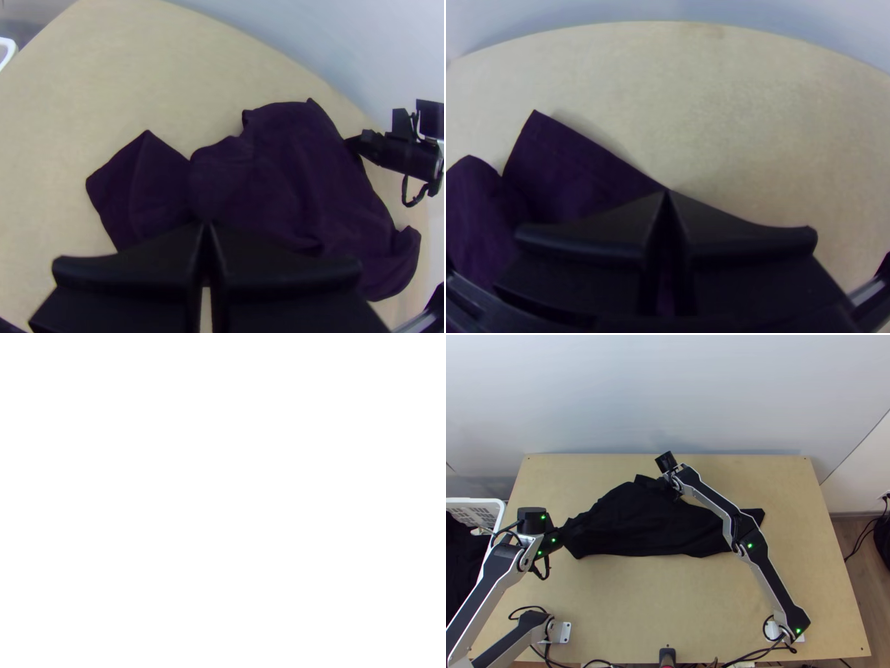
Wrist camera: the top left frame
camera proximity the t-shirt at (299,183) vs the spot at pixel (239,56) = The t-shirt at (299,183).
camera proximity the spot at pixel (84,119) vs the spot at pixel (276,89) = The spot at pixel (84,119).
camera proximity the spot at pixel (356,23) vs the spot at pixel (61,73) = The spot at pixel (61,73).
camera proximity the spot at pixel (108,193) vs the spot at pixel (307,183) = The spot at pixel (108,193).
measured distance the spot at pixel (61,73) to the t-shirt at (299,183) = 0.359 meters.
